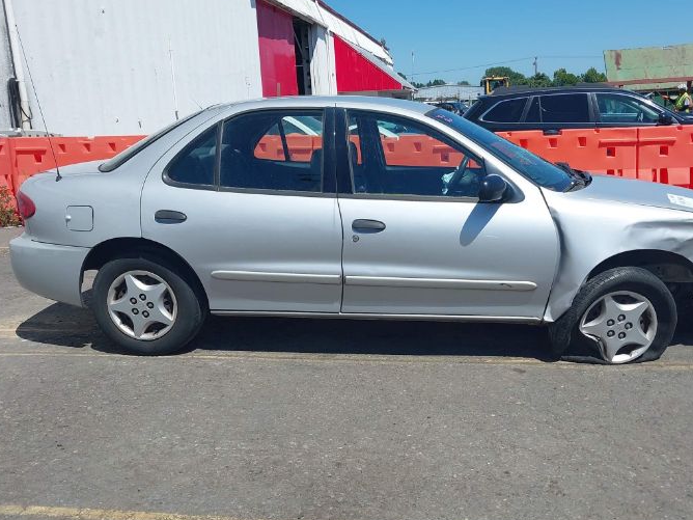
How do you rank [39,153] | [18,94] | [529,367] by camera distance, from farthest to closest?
1. [18,94]
2. [39,153]
3. [529,367]

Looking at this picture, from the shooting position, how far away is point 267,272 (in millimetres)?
4770

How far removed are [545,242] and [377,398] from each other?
138 cm

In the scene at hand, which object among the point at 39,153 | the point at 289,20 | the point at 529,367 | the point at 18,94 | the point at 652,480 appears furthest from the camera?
the point at 289,20

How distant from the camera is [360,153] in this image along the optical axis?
481 cm

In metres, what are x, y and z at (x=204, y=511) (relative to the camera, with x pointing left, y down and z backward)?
(0.62, 1.09, -3.27)

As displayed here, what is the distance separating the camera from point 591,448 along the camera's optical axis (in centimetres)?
369

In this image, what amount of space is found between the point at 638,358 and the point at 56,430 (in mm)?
3496

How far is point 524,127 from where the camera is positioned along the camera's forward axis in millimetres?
10993

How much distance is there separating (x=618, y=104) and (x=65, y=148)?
26.3ft

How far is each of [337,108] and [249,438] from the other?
219 cm

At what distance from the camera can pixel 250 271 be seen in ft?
15.7

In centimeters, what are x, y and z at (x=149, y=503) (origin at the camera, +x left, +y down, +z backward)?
(87, 108, -334)

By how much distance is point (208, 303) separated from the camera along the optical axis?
499cm

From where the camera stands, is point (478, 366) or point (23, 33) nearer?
point (478, 366)

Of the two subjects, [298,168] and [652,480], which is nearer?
[652,480]

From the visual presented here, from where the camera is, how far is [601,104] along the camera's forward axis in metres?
11.0

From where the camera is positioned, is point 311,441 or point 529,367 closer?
point 311,441

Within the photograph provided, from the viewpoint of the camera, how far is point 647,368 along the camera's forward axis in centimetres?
465

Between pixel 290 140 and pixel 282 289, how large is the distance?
3.33 feet

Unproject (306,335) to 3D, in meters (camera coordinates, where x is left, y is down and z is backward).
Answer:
(0.29, 0.56, -5.50)

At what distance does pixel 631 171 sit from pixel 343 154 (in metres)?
5.78

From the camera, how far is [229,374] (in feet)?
15.7
